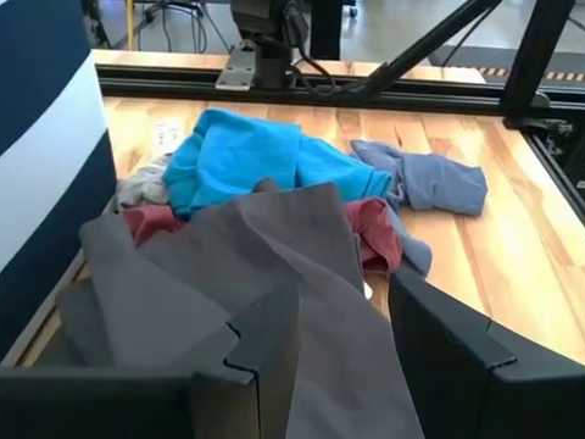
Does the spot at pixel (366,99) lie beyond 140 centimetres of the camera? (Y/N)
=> N
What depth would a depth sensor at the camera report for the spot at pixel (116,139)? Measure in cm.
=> 53 centimetres
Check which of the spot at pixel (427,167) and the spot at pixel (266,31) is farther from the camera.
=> the spot at pixel (266,31)
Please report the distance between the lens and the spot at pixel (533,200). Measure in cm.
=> 44 centimetres
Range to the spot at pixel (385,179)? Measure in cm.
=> 35 centimetres
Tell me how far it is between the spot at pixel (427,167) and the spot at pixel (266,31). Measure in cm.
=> 28 centimetres
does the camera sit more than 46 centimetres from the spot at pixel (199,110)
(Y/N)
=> Y
